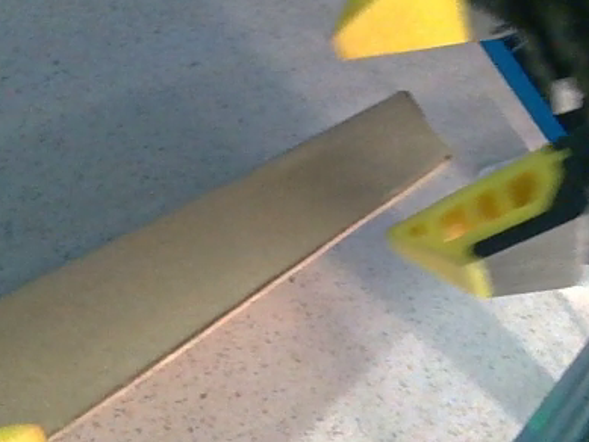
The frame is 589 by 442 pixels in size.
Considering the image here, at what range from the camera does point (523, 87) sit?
0.752 m

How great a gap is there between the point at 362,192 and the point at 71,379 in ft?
0.543

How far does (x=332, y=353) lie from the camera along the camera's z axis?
44.5 centimetres

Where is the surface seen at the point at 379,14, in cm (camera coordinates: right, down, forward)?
(3.5, -8.5, 24.5)

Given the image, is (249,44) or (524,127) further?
(524,127)

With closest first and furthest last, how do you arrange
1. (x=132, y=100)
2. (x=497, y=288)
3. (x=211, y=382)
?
1. (x=497, y=288)
2. (x=211, y=382)
3. (x=132, y=100)

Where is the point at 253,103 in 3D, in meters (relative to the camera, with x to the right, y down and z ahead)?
(-0.034, -0.100, 0.514)

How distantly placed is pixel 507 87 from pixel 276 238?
55.7cm

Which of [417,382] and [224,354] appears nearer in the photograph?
[224,354]

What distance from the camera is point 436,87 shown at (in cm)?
65.2

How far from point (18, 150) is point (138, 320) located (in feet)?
0.757

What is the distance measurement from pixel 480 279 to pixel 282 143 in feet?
1.135

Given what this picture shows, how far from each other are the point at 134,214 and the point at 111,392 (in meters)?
0.225

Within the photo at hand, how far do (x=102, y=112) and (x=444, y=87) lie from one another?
1.258ft

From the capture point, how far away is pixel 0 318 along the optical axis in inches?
8.05

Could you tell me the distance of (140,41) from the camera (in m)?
0.486

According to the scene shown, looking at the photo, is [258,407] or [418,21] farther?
[258,407]

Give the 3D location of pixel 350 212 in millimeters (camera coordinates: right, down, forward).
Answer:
(29, -4, 297)

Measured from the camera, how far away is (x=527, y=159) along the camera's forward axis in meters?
0.171

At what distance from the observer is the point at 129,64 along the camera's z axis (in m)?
0.472

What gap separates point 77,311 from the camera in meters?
0.217

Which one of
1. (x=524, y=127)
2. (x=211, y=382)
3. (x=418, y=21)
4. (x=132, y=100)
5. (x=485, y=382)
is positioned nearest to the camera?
(x=418, y=21)

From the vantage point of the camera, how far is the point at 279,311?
44.0cm
